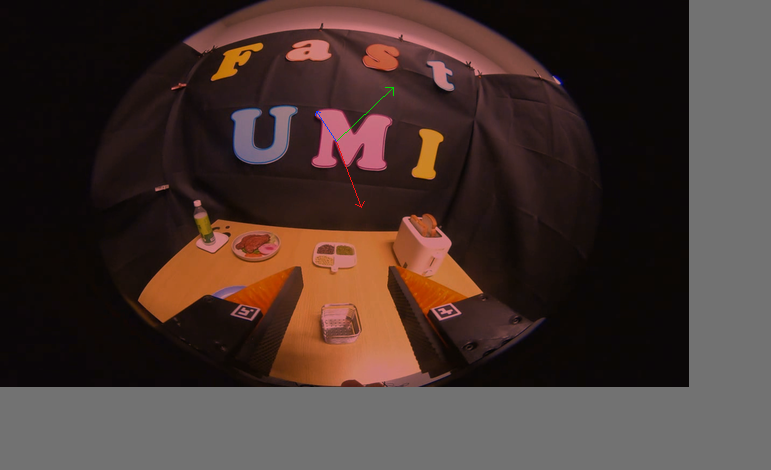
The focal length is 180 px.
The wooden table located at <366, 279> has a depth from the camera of 19.7 in.
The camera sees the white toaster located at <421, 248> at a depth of 18.3 in.
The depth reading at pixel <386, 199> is 32.5 in.
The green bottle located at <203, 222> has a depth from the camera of 20.0 in.
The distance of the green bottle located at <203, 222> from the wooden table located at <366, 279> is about 25.4 in.
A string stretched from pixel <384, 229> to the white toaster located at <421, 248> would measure 16.4 in.
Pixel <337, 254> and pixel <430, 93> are 38.0 in apart.
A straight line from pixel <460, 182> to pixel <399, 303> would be 40.5 in long.
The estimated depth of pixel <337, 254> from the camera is 24.3 in.
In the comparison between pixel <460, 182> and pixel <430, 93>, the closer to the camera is pixel <430, 93>.
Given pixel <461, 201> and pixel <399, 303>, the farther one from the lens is pixel <461, 201>.
